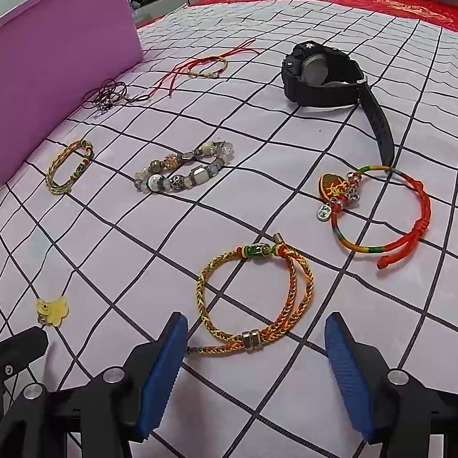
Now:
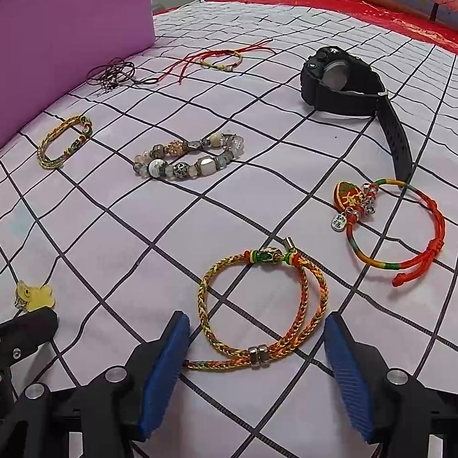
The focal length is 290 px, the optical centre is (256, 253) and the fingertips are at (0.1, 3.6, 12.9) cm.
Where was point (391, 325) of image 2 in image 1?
[380, 304]
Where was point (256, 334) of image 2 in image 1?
[251, 322]
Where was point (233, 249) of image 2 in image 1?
[226, 248]
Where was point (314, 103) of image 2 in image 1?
[296, 99]
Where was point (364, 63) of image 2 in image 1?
[341, 53]
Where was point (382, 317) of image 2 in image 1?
[372, 297]
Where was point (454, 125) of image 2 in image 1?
[440, 101]
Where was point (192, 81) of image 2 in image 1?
[182, 93]
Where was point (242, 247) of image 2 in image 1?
[234, 245]
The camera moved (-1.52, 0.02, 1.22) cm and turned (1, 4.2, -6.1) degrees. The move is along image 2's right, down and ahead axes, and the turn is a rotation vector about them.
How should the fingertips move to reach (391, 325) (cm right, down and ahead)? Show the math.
In image 1: (380, 304)
Lens distortion: too large to triangulate
Estimated depth ≈ 11.7 cm
Right of the camera ≈ 6.0 cm
Down from the camera ≈ 3.2 cm
From the fingertips = (right, down, depth) - fingertips = (6.0, 3.2, 11.7) - (0.1, 3.6, 12.9) = (5.9, -0.4, -1.2) cm
Would closing now pinch that exact spot? no
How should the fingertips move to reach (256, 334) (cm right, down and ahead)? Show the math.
In image 1: (251, 322)
Lens distortion: small
With the camera's turn undone = (251, 322) rotated by (-1, -4.2, 6.1) degrees = (222, 326)
Disparity in x = 222 - 256 = -34 px
Pixels from centre = 222 - 256 = -34 px
Depth = (focal length · move right - pixels from centre · move ahead) / disparity = (290 · (-1.52) - (-34) · 1.22) / (-34) = (-440.8 - (-41.48)) / (-34) = -399.32 / (-34) = 11.7 cm
Right of the camera = (x - centre x) · depth / focal length = (256 - 256) · 11.7 / 290 = 0.0 cm
Down from the camera = (y - centre y) · depth / focal length = (334 - 253) · 11.7 / 290 = 3.3 cm
From the fingertips = (right, down, depth) - fingertips = (0.0, 3.3, 11.7) - (0.1, 3.6, 12.9) = (-0.1, -0.3, -1.2) cm
Would closing now pinch that exact spot? yes
